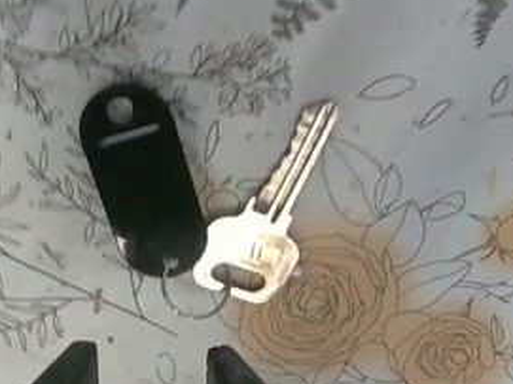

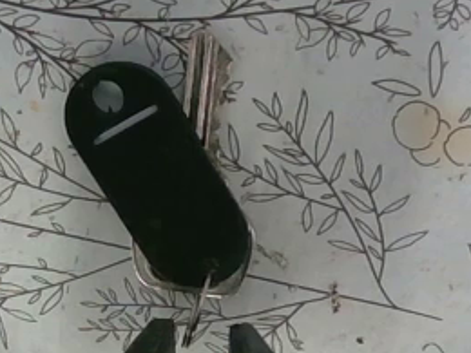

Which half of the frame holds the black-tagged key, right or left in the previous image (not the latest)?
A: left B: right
A
